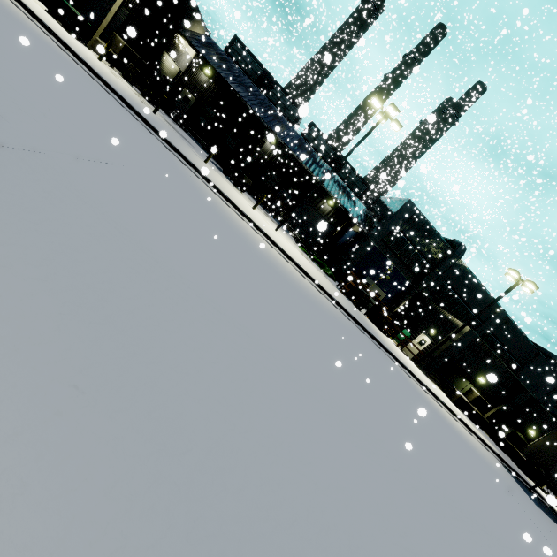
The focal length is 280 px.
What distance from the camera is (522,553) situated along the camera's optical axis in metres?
7.37

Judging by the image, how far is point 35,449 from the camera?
169cm

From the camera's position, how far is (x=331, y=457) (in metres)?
3.99

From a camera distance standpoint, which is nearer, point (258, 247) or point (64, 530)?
point (64, 530)

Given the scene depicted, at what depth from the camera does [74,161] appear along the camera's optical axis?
492cm

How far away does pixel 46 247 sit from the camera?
2936 millimetres

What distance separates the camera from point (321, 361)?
6820 millimetres

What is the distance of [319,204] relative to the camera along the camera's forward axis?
33433 millimetres

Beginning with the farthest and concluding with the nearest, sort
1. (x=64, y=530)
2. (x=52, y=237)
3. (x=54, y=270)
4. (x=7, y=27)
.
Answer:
(x=7, y=27) → (x=52, y=237) → (x=54, y=270) → (x=64, y=530)

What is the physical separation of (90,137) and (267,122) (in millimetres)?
22482

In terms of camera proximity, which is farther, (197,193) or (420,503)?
(197,193)

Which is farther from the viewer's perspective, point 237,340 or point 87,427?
point 237,340

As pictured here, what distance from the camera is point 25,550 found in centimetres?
138

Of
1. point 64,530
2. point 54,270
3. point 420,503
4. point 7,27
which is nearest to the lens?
point 64,530

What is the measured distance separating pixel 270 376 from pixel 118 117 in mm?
10928

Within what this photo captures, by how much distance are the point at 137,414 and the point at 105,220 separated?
10.1ft

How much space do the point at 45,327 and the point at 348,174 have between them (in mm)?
37372

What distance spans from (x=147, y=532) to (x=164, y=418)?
801 millimetres

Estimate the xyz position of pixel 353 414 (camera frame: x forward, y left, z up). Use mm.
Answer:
(5820, -1547, -2798)

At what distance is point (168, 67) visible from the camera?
1064 inches

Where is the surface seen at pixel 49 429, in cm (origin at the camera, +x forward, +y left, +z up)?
(181, 145, -96)

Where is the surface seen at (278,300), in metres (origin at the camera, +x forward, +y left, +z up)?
(7.96, 0.00, -0.61)

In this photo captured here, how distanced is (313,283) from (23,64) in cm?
1280
